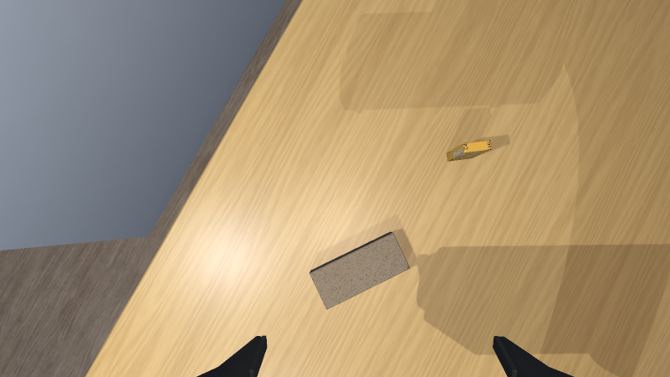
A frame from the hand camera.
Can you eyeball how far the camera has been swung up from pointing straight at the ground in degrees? 5°
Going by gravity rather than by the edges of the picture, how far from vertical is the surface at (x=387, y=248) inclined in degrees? 90°
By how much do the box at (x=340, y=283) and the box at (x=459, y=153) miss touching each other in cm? 9.1 cm
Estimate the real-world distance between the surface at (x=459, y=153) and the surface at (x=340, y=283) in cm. 15.9 cm
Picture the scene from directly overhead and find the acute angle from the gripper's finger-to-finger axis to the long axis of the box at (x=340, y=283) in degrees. 25°
